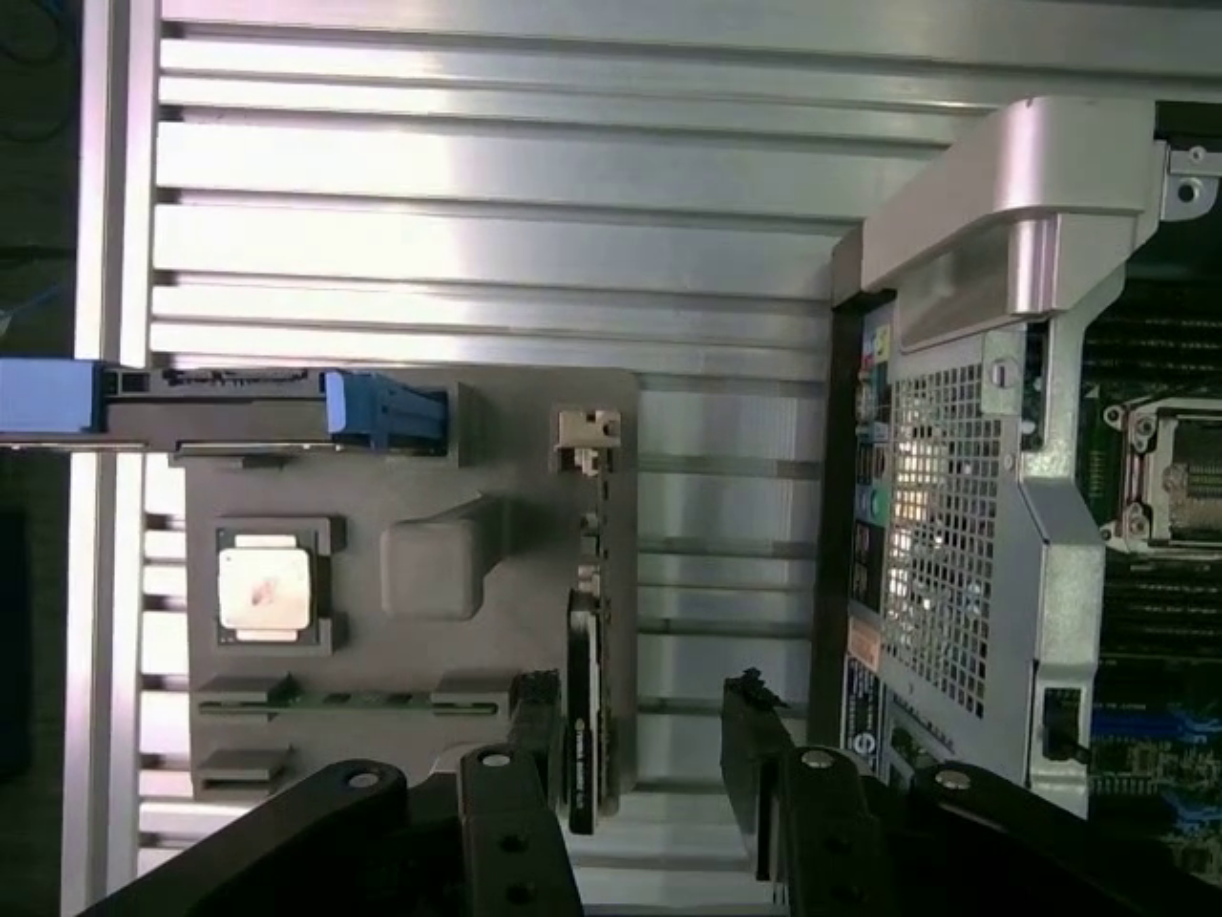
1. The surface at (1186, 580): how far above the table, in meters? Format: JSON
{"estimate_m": 0.019}
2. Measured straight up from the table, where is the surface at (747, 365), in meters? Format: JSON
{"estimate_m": 0.000}
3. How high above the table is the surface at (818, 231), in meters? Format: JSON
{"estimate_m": 0.000}
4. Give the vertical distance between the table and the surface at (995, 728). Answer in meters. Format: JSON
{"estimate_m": 0.150}
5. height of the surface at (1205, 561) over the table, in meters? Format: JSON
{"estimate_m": 0.020}
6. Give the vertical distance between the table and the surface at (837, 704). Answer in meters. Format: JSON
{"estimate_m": 0.015}
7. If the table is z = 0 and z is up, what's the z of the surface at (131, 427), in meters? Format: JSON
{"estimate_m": 0.156}
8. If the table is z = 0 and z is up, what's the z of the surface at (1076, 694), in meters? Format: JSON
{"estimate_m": 0.167}
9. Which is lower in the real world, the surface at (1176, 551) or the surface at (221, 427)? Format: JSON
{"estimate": "surface at (1176, 551)"}
